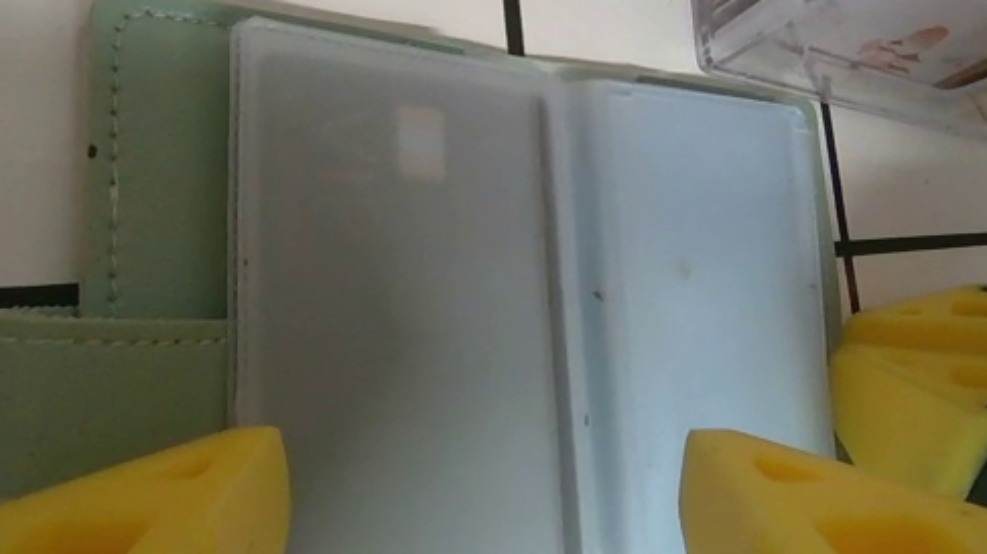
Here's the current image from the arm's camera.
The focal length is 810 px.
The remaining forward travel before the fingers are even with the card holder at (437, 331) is 27 mm.
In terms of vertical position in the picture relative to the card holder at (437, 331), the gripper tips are further down.
